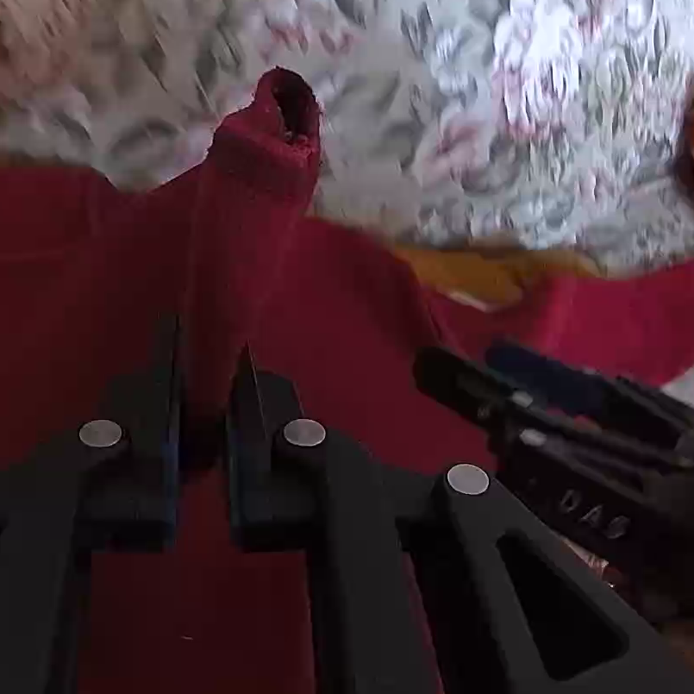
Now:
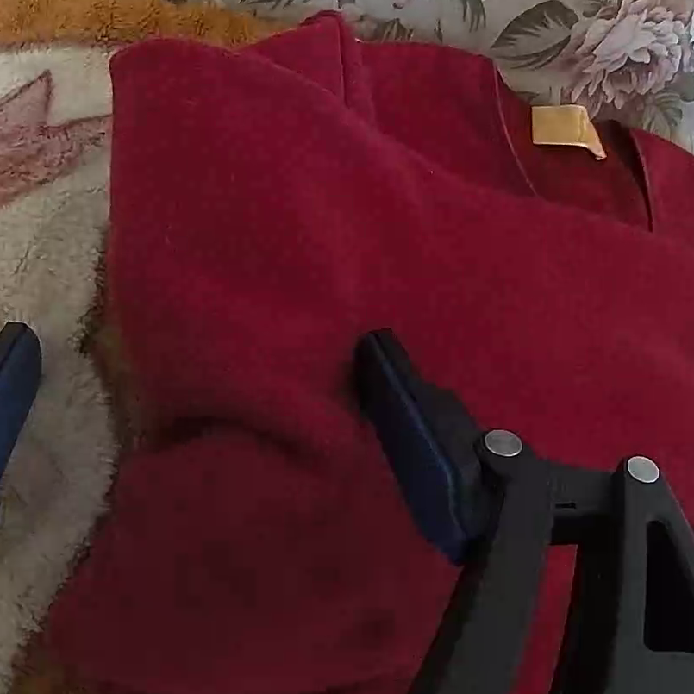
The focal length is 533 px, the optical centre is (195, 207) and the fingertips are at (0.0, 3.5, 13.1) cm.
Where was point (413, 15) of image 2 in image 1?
[35, 146]
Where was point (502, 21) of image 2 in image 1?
[106, 143]
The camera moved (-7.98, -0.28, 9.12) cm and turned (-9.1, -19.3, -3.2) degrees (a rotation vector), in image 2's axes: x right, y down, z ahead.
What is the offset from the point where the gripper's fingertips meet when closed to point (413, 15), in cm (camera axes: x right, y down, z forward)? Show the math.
In image 1: (35, 146)
Lens distortion: too large to triangulate
Depth: about 19.8 cm
Right of the camera: about 9.1 cm
Down from the camera: about -8.0 cm
Offset = (right, down, depth) - fingertips = (9.1, -8.0, 19.8) - (0.0, 3.5, 13.1) = (9.1, -11.5, 6.7) cm
Would closing now pinch that exact spot? no
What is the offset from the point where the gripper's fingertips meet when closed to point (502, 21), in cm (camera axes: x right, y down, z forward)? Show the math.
In image 1: (106, 143)
Lens distortion: too large to triangulate
Depth: about 19.2 cm
Right of the camera: about 13.2 cm
Down from the camera: about -8.0 cm
Offset = (right, down, depth) - fingertips = (13.2, -8.0, 19.2) - (0.0, 3.5, 13.1) = (13.2, -11.5, 6.1) cm
Would closing now pinch that exact spot? no
